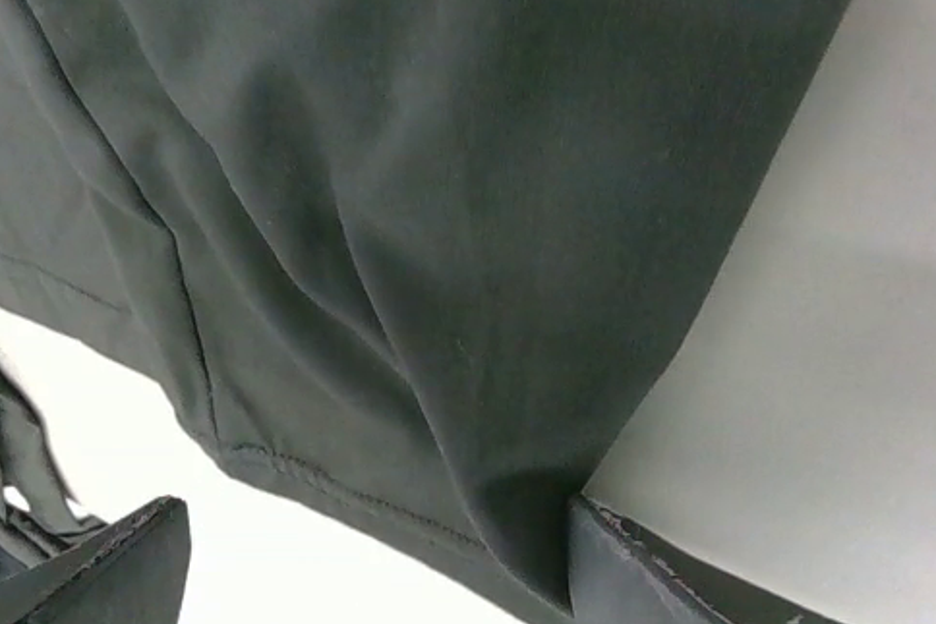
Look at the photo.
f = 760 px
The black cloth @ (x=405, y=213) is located 0.06 metres from the end effector's fingertips.
